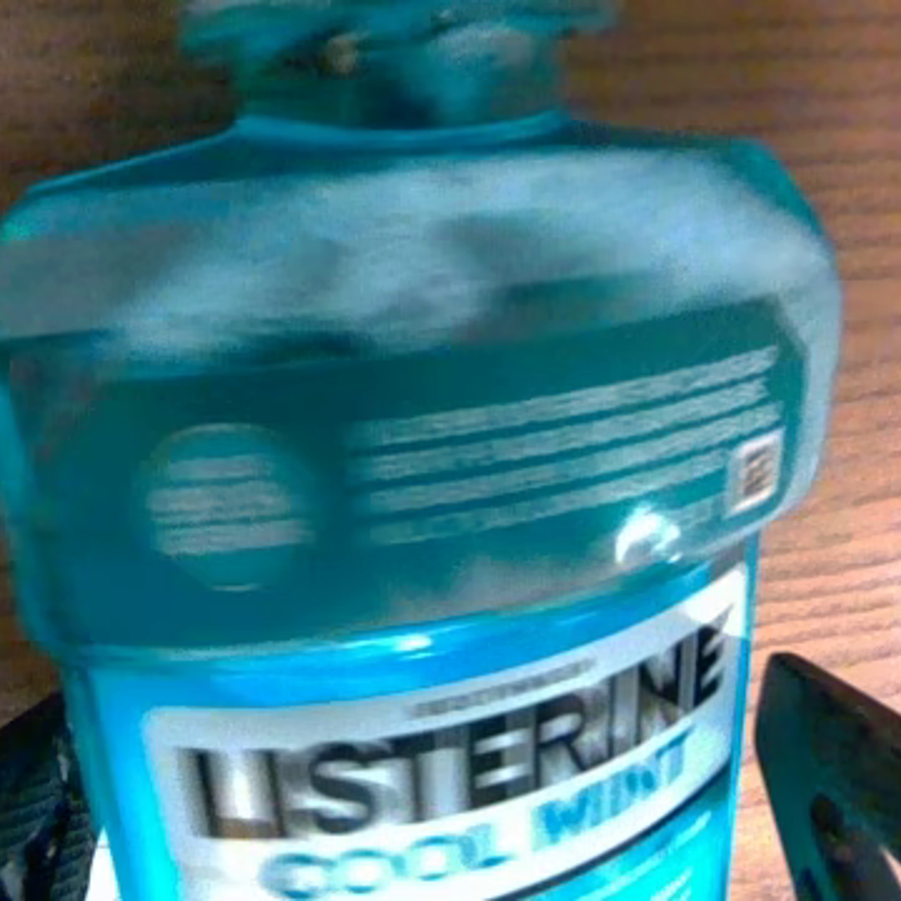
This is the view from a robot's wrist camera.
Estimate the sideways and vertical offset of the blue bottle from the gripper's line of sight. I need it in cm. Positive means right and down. (0.0, -5.1)
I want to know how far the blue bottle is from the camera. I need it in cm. 6.5
